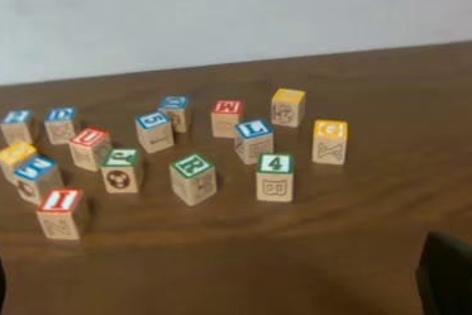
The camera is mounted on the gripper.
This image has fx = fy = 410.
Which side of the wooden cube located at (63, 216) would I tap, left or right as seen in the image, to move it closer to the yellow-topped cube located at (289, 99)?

left

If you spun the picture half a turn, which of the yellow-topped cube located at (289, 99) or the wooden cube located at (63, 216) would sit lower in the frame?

the yellow-topped cube

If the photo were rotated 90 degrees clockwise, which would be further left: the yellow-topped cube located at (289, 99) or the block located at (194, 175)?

the block

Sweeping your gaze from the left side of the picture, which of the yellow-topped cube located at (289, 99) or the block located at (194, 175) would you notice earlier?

the block

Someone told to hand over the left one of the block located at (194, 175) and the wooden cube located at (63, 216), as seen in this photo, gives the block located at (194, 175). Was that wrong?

yes

